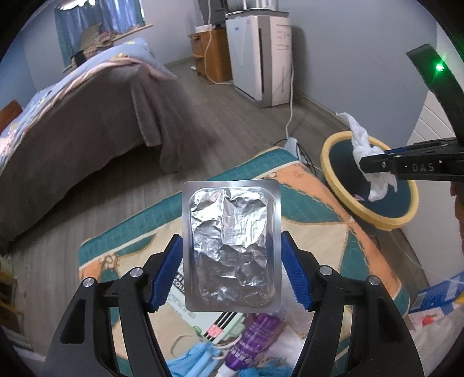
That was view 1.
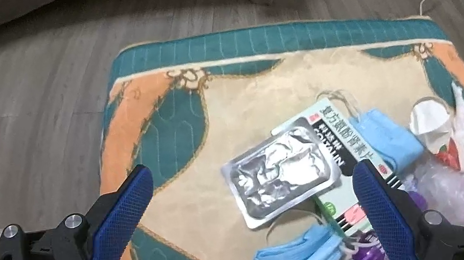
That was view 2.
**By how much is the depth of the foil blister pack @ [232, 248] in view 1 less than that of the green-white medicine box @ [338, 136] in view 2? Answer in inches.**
5.3

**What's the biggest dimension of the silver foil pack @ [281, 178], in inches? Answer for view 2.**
3.8

